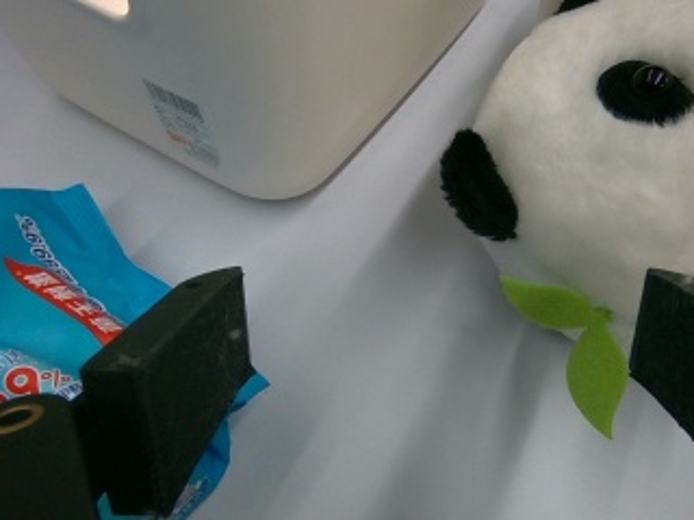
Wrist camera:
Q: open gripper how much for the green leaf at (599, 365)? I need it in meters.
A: 0.019
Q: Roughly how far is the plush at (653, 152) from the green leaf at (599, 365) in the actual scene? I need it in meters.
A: 0.062
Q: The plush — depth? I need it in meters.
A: 0.124
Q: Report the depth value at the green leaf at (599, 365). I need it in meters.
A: 0.140
